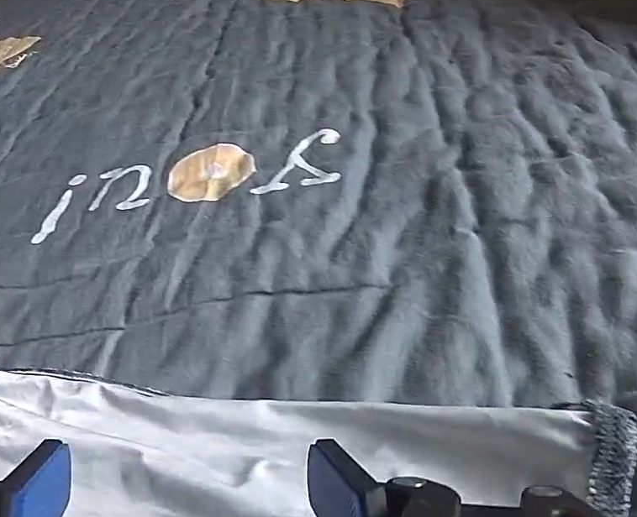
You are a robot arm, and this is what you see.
Query: Please tell me the depth of the spot at (424,400) as seen from the camera. In inches, please.
Result: 9.7
Query: If you stretched a string from the spot at (344,58) straight to the spot at (633,451), how long would it be, in inches?
Result: 15.8
Query: Please give distance of the grey quilt seen at (362,117) from the spot at (631,259). In inches, please. Answer "not visible" if you can't see it.
Result: 8.3
